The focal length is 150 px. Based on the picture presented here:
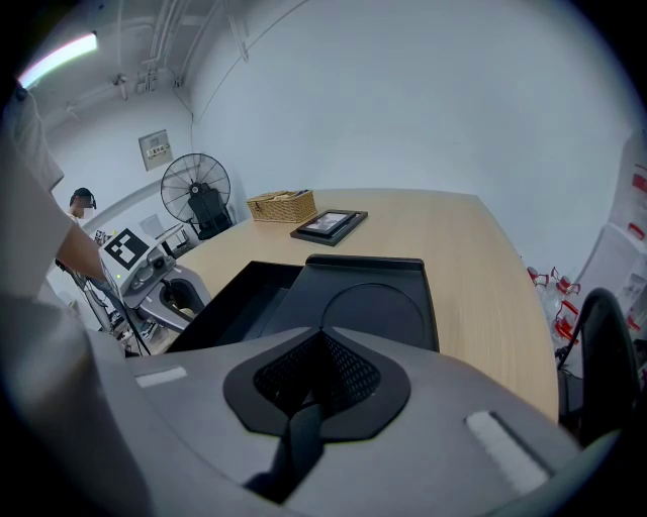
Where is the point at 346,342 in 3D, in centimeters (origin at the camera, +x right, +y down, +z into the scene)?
(1.3, 5.3, 8.3)

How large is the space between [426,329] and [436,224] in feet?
1.202

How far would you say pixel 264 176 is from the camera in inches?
45.79

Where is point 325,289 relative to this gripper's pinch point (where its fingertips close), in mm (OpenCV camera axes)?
(8, -18, 45)

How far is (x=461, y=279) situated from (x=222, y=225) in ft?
8.208

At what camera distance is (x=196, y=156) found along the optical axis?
1.243 m

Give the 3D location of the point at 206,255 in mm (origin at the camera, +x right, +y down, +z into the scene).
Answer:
(-415, 5, 462)

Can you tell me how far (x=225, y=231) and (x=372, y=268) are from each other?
712mm

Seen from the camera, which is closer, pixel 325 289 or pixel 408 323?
pixel 408 323

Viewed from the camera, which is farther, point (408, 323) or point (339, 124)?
point (339, 124)

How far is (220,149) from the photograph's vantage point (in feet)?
4.280

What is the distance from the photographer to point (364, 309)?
0.123 meters

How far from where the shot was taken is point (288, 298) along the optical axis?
0.494 feet

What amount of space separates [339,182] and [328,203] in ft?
0.998

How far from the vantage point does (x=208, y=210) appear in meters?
1.642

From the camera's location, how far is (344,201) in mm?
638

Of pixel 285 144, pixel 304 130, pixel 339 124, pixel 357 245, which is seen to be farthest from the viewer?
pixel 285 144

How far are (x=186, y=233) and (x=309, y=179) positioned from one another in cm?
280.4

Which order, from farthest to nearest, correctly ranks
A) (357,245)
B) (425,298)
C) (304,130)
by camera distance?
1. (304,130)
2. (357,245)
3. (425,298)

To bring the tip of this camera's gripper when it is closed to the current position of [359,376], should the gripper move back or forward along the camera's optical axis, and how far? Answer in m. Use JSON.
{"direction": "back", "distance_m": 0.037}

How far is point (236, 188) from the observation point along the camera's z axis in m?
1.478

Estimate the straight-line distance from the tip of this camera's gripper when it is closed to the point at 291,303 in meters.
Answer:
0.046

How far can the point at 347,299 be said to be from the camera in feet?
0.446

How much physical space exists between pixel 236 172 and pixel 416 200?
1.640 meters

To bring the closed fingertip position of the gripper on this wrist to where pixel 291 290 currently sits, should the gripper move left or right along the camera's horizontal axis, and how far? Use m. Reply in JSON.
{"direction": "left", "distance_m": 0.028}

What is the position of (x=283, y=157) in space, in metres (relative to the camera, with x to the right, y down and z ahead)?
(-0.291, -0.701, 0.969)

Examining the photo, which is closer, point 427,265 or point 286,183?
point 427,265
